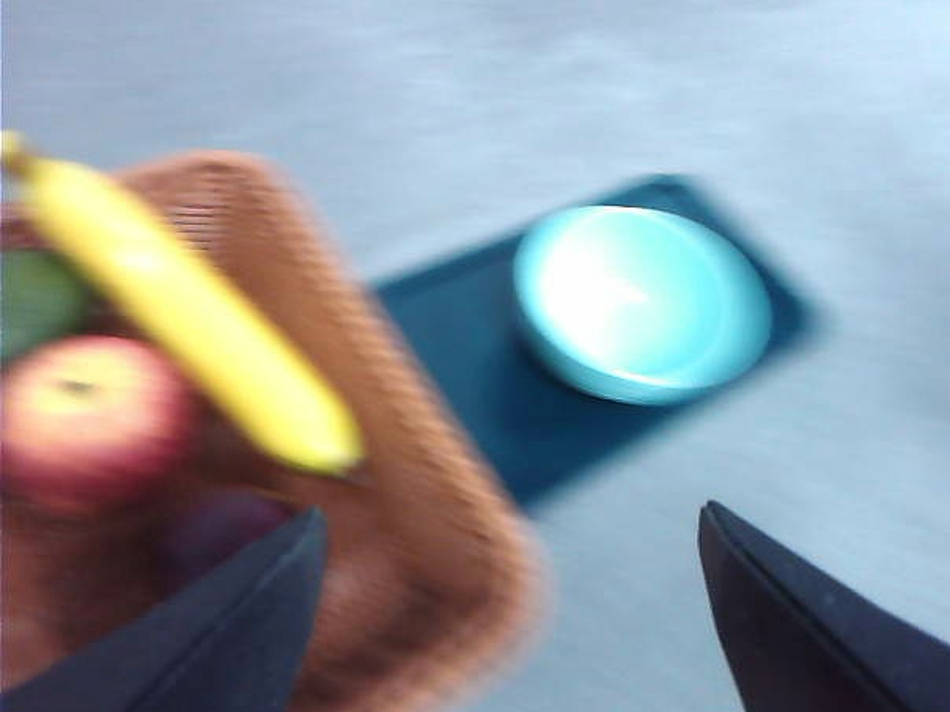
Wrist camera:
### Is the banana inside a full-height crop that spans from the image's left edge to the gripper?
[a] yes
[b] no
[a] yes

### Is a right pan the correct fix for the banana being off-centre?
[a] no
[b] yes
[a] no

